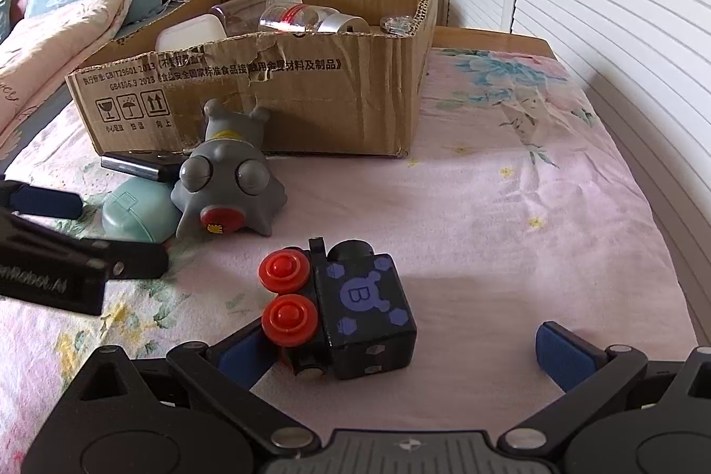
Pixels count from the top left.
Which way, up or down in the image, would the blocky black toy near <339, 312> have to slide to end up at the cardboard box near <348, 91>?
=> Up.
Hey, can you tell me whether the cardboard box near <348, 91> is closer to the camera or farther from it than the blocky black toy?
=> Farther.
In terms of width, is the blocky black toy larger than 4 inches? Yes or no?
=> No.
